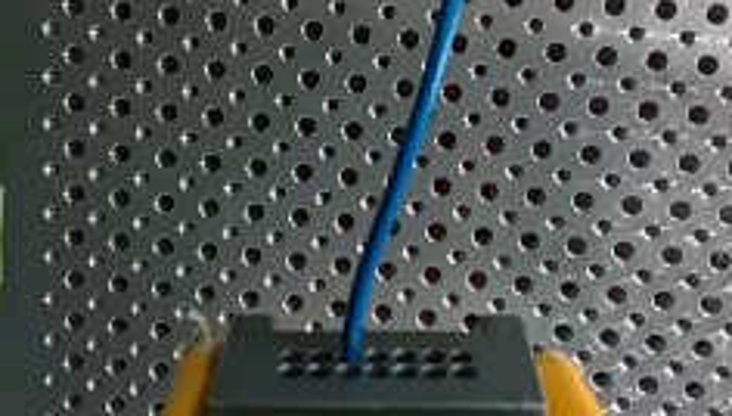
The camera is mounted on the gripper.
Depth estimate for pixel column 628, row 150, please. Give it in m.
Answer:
0.390
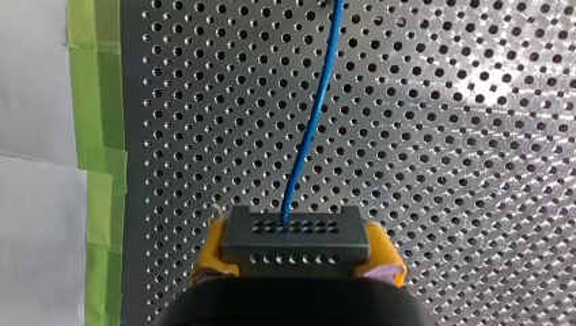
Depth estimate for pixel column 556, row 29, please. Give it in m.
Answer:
0.355
